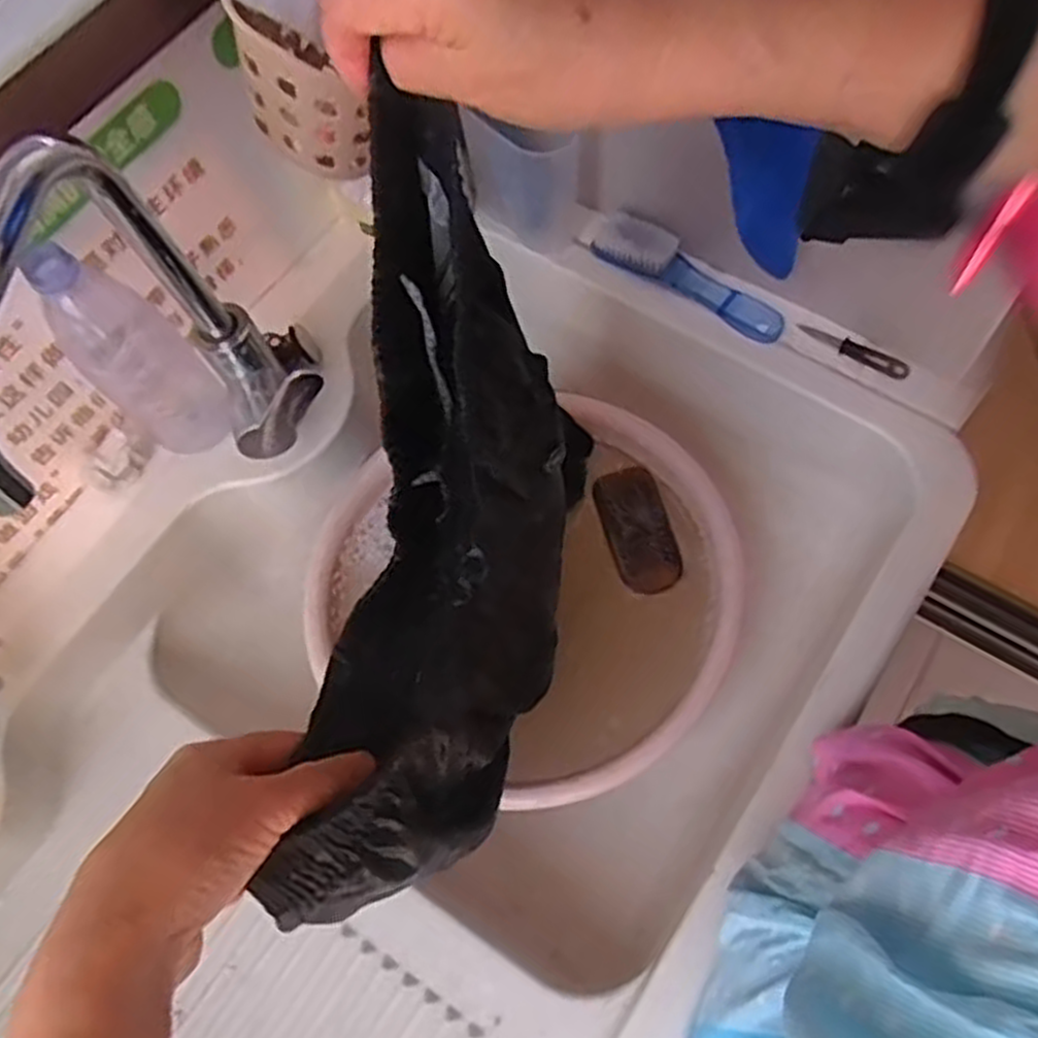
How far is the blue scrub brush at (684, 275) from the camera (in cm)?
73.3
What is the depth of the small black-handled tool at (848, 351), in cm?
71.5
